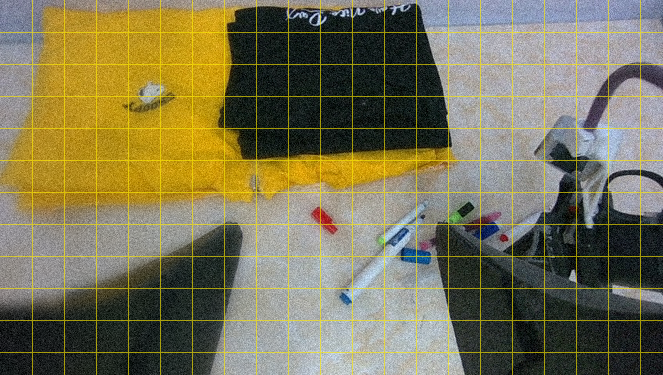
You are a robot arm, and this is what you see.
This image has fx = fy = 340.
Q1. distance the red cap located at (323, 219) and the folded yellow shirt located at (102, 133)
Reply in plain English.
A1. That's roughly 0.266 m.

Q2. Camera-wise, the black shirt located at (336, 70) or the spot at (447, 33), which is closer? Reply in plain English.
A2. the black shirt located at (336, 70)

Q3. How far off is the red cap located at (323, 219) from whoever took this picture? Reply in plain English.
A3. I'd say 0.378 m.

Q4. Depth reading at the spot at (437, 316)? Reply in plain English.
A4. The depth is 0.367 m.

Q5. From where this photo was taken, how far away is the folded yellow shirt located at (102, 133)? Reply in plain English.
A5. 0.374 m or so.

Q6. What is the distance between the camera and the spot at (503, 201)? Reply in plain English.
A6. It's roughly 0.431 m from the lens.

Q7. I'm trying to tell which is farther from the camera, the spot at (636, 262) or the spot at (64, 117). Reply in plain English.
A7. That would be the spot at (64, 117).

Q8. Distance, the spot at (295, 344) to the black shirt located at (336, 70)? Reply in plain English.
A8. About 0.317 m.

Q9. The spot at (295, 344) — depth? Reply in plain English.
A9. That's 0.339 m.

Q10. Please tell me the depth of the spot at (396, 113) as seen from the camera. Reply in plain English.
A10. Its depth is about 0.401 m.

